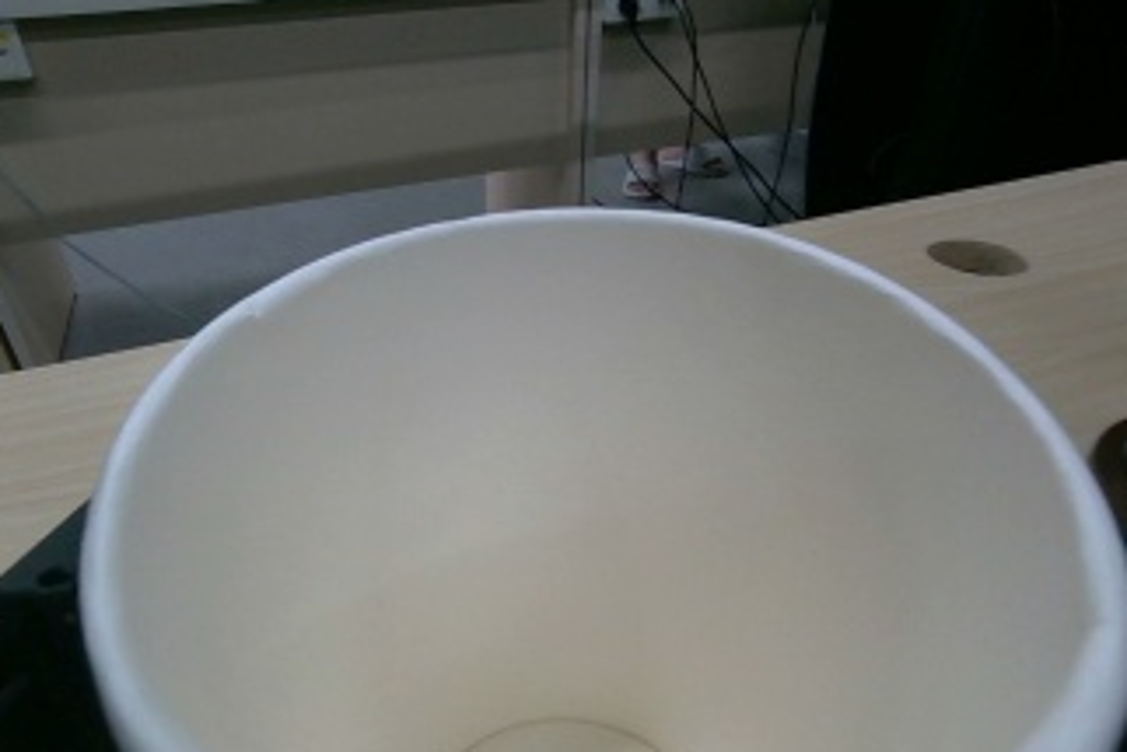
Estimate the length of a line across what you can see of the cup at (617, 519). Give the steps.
Actual size: about 9.2 cm
Opposite edges: (92, 519), (1111, 519)
Size in the image = 1111 - 92 = 1019 px
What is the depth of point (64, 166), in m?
1.316
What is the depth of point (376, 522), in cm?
12.2
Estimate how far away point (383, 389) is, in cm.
11.4
